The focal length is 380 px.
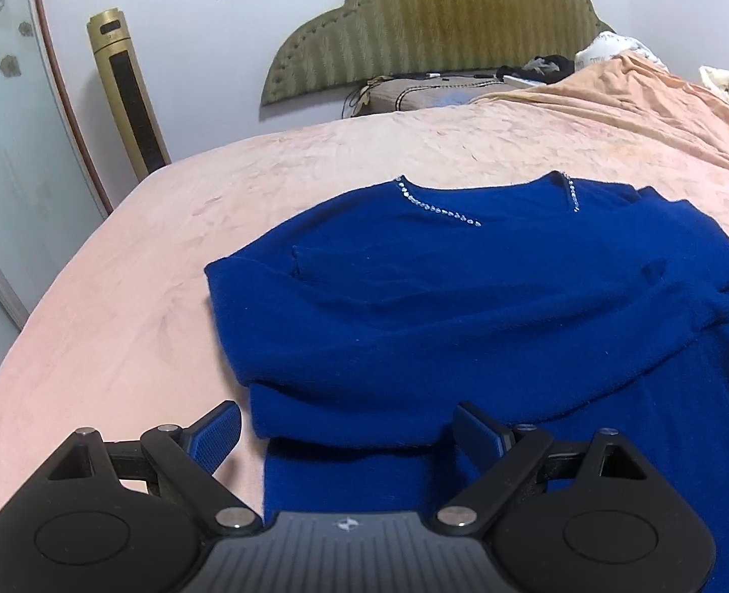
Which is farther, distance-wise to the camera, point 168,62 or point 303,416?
point 168,62

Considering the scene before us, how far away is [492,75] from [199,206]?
4.439 ft

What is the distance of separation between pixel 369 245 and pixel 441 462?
0.607 feet

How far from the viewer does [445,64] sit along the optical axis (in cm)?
134.8

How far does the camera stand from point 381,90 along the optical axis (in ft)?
3.830

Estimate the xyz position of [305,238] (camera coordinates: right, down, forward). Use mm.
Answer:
(-49, -48, 308)

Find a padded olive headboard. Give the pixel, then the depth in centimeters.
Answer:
[427,35], 124.7 centimeters

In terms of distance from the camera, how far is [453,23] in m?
1.236

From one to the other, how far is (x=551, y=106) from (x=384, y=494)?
0.743 m

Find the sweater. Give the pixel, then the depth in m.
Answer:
[452,293], 0.223 m

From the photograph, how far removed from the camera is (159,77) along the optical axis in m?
1.071

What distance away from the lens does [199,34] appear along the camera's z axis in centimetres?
102.9

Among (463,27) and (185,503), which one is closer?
(185,503)

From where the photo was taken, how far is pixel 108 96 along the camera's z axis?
0.853m

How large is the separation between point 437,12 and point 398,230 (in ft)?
4.732

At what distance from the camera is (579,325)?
0.631ft

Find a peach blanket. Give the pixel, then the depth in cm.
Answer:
[628, 96], 58.8 cm

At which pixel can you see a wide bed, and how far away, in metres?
(402, 147), 0.494 metres

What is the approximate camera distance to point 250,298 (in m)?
0.216

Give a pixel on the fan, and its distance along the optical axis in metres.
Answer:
(128, 94), 0.878 metres

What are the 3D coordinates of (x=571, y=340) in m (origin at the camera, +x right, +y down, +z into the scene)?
(0.115, 0.023, 0.184)

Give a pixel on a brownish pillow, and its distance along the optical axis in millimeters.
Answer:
[416,94], 1005 millimeters

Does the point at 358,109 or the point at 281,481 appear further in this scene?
the point at 358,109
